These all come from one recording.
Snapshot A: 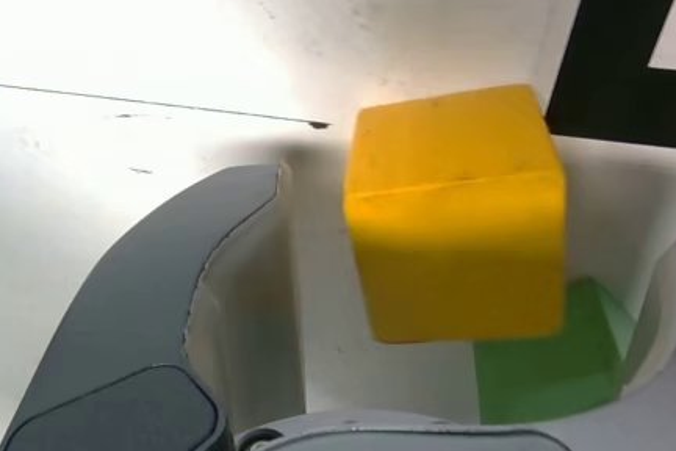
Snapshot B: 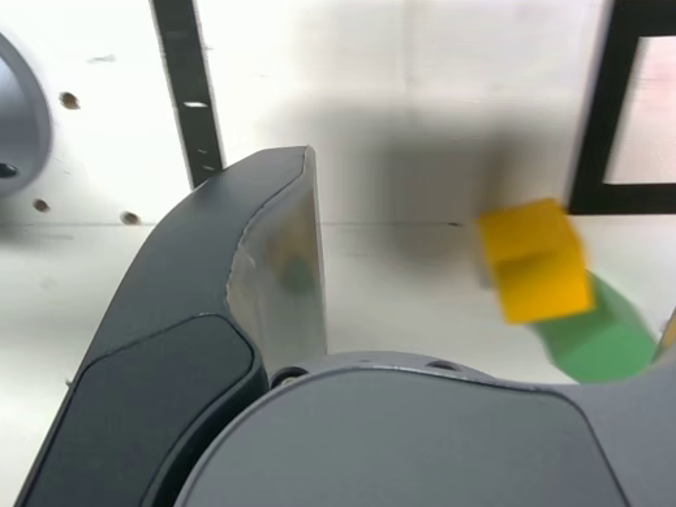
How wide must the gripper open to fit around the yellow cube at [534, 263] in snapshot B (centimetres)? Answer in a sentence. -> The physical width of the yellow cube at [534, 263] in snapshot B comes out to 4.2 cm.
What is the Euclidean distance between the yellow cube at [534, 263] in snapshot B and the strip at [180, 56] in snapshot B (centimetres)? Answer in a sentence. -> In the real scene, the yellow cube at [534, 263] in snapshot B and the strip at [180, 56] in snapshot B are separated by 18.7 cm, point to point.
